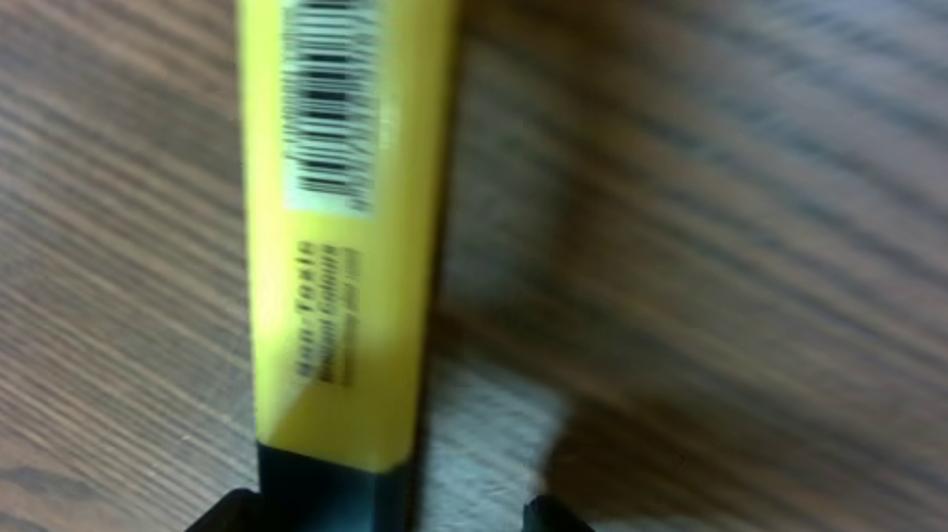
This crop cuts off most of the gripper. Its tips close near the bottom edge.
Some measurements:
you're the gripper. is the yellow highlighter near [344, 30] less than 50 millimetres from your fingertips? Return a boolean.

false

